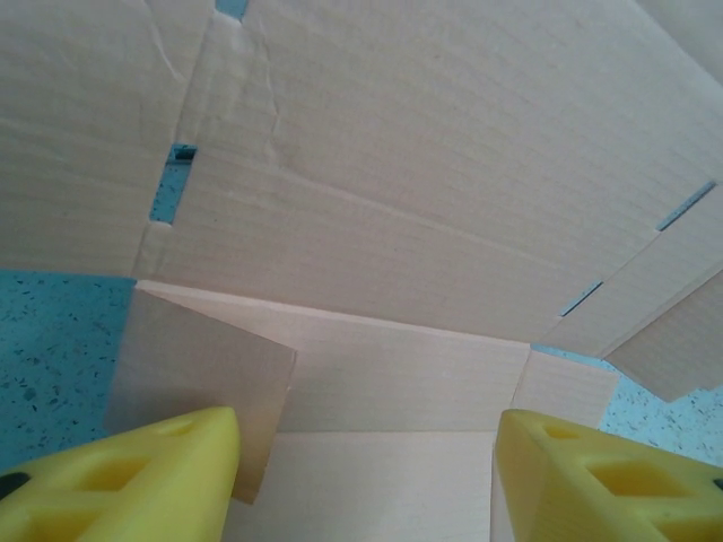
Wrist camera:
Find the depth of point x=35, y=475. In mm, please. 64 mm
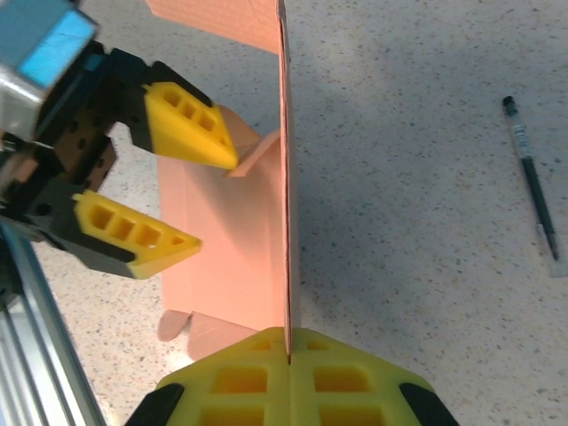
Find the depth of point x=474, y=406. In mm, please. 243 mm
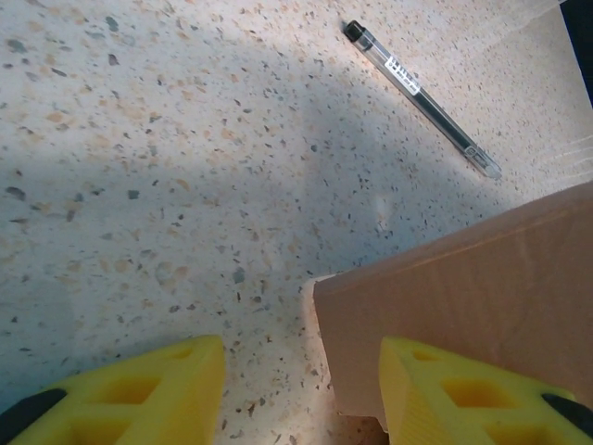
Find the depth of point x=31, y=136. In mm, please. 87 mm
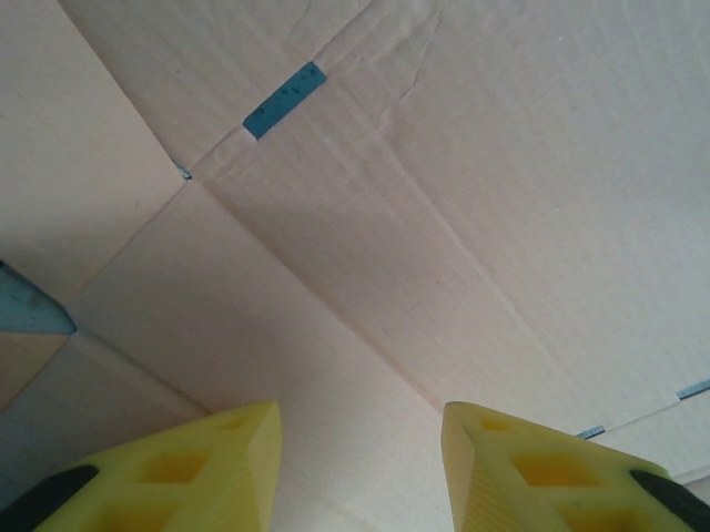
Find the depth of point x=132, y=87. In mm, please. 74 mm
